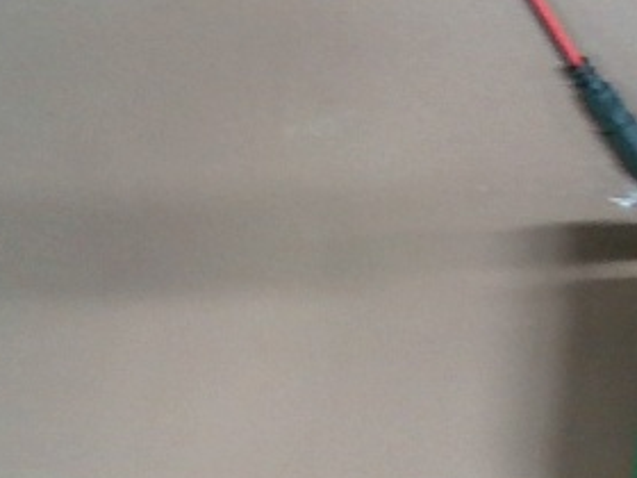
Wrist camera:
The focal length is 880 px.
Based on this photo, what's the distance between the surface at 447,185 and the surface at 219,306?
3.5 in
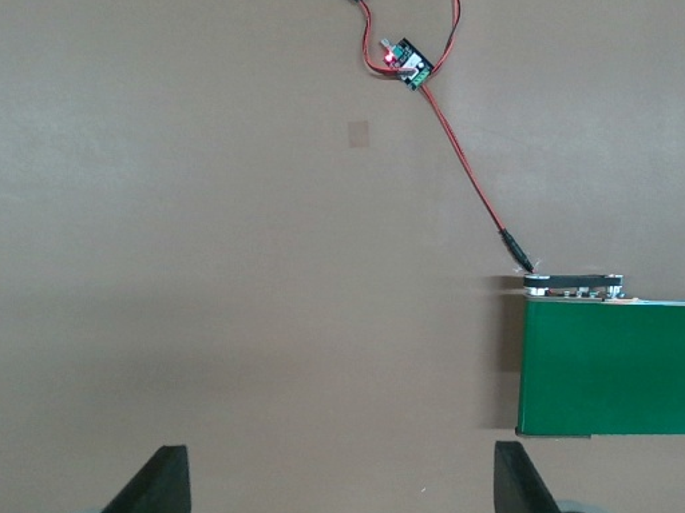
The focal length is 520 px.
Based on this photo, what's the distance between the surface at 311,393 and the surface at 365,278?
6.0 in
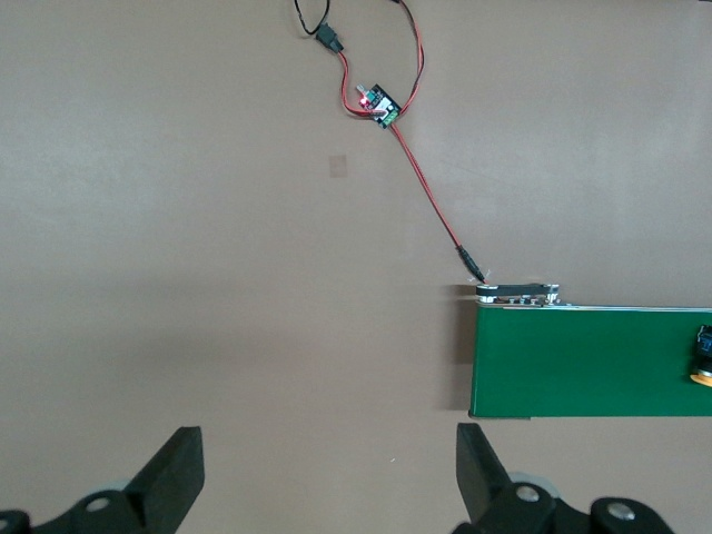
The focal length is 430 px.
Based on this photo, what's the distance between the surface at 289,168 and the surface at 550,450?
22.6 in
